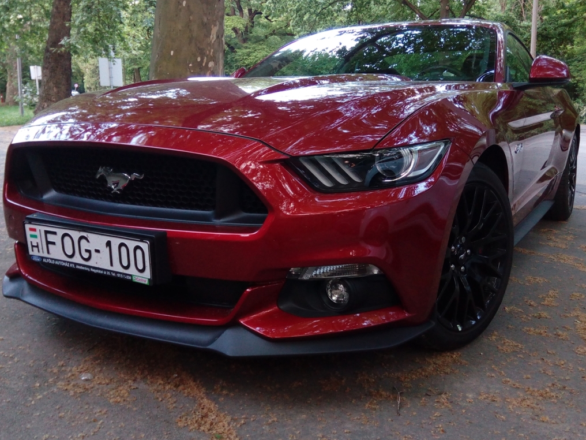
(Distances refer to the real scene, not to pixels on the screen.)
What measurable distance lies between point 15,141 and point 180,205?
2.81ft

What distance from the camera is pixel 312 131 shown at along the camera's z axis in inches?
71.7

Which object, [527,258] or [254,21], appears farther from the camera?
[254,21]

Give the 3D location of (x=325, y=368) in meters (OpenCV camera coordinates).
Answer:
(0.11, 0.53, 2.12)

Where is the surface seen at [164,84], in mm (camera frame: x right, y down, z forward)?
(-612, -646, 2785)

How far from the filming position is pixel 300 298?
183 centimetres

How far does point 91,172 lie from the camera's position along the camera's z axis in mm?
2108

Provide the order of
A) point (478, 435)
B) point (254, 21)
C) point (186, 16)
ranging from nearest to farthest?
point (478, 435) → point (186, 16) → point (254, 21)

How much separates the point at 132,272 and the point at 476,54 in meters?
2.17

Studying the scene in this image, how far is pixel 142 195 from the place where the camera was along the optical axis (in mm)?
1995

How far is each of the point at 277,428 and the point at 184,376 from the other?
453mm

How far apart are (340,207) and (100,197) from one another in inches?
35.7

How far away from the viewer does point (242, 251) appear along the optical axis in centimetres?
176

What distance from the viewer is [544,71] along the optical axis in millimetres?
2937

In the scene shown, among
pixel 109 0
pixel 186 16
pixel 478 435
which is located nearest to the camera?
pixel 478 435

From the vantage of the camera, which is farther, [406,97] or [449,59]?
[449,59]

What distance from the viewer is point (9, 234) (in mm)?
2395

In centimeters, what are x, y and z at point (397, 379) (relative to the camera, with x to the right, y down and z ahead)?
(36, 55, 205)

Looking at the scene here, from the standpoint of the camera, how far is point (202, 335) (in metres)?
1.83

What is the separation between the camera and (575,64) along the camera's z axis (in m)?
27.6

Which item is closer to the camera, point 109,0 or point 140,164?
point 140,164

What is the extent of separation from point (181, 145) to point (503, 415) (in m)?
1.30

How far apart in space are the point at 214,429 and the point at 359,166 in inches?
35.3
